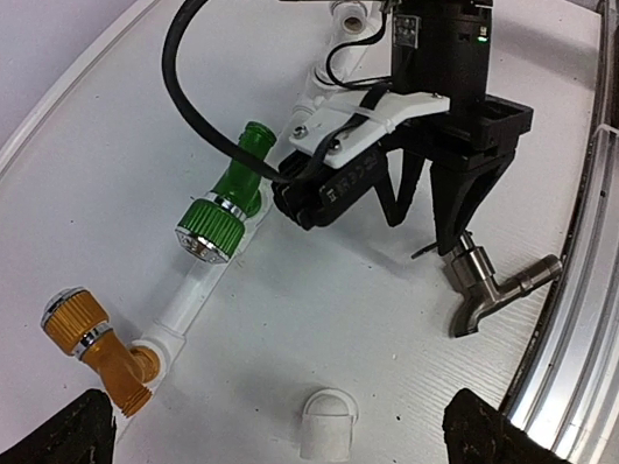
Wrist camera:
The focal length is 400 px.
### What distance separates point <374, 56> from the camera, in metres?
Point <374, 56> sits about 0.430 metres away.

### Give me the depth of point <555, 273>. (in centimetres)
I'd say 28.2 centimetres.

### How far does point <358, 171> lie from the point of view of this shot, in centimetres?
Its depth is about 17.7 centimetres.

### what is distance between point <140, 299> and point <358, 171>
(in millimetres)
Estimated: 266 millimetres.

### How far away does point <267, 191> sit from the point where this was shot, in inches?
It's roughly 13.6 inches from the lens.

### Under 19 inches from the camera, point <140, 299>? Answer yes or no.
yes

